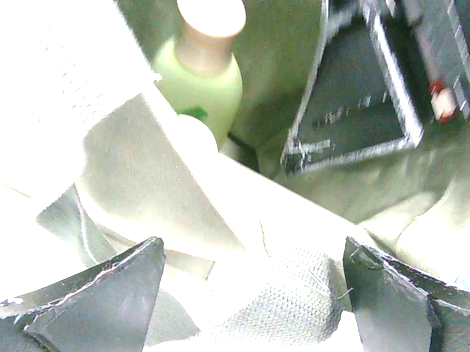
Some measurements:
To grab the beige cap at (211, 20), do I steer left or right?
My answer: left.
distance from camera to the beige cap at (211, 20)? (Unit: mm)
218 millimetres or so.
